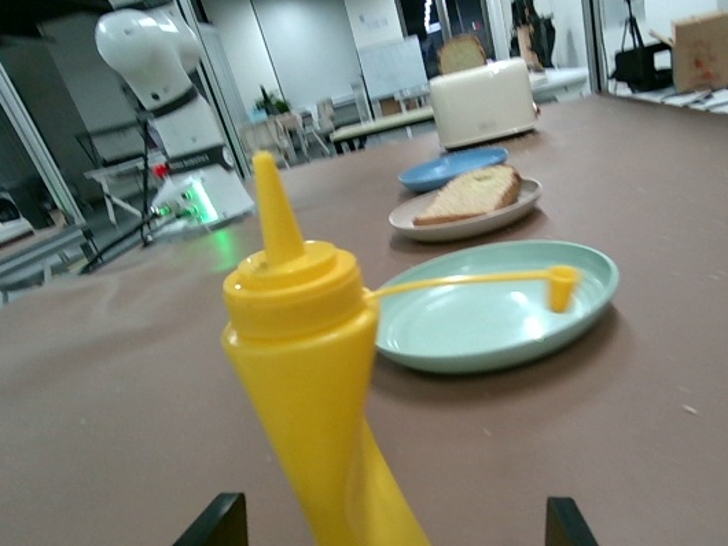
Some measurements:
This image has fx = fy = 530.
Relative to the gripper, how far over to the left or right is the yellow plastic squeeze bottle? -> left: 2.4 cm
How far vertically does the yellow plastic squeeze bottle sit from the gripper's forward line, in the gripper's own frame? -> up: 5.8 cm
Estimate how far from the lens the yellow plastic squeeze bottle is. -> around 13.4 cm
